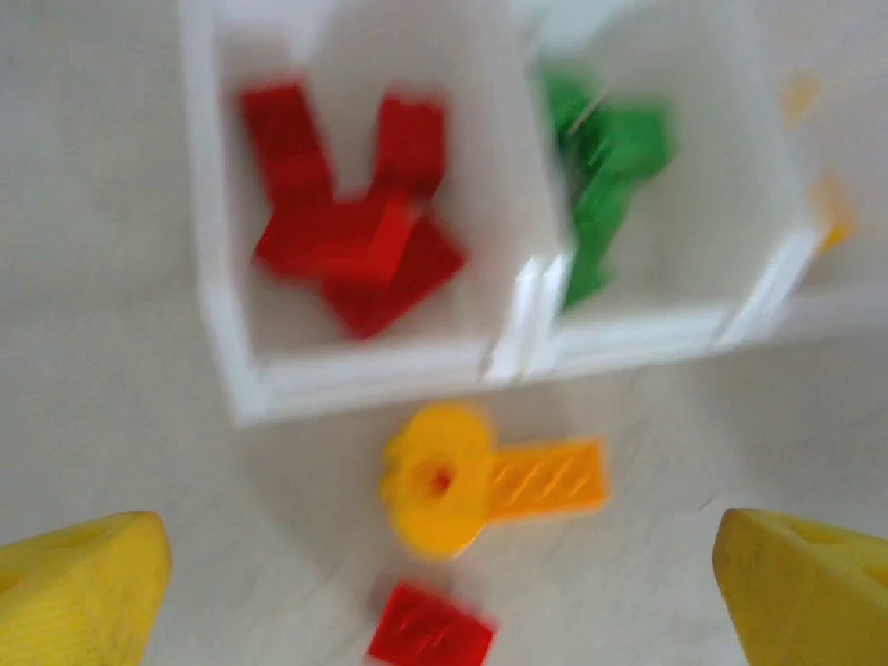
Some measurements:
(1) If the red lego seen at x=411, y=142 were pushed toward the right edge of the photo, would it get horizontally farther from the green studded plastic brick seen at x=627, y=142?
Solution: no
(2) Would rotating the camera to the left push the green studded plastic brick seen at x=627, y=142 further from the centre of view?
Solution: yes
